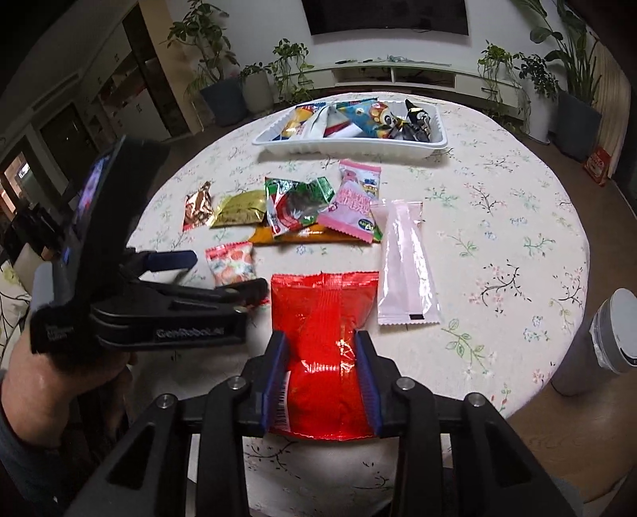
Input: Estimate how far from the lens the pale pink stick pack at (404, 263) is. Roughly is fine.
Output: 0.18 metres
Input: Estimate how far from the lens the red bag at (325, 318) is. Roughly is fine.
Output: 0.11 metres
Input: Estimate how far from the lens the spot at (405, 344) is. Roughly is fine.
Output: 0.15 metres
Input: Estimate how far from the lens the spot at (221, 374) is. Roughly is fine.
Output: 0.16 metres
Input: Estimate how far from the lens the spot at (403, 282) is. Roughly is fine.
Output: 0.18 metres
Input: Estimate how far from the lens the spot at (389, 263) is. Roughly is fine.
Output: 0.18 metres
